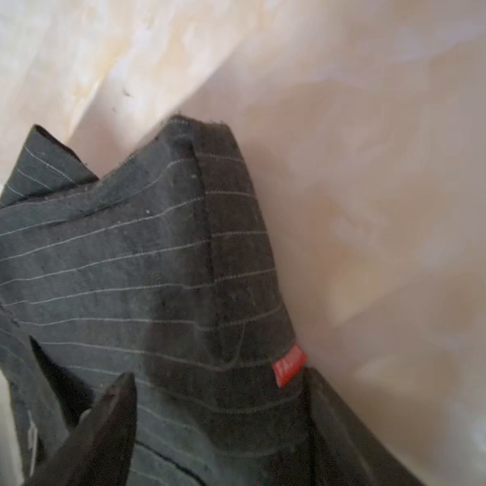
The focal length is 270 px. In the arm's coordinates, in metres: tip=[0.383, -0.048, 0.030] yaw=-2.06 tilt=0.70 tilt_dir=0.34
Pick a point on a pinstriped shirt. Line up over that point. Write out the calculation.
Pinstriped shirt: at (130, 277)
Spot straight below the gripper: (215, 395)
Offset right in the image ≈ -0.039 m
Offset up in the image ≈ 0.036 m
Image right, in the arm's axes = (cos(yaw), sin(yaw)) = (cos(-2.06), sin(-2.06)) = (-0.470, -0.883)
Image up, in the arm's axes = (-sin(yaw), cos(yaw)) = (0.883, -0.470)
Move = offset right · image right + offset up · image up = -0.039 · (-0.470, -0.883) + 0.036 · (0.883, -0.470) = (0.050, 0.018) m
Target = tip + move = (0.383, -0.048) + (0.050, 0.018) = (0.433, -0.030) m
Distance to move = √(0.050² + 0.018²) = 0.053 m
Lined up before the move (within 0.02 m)? 0.053 ≥ 0.02, so no
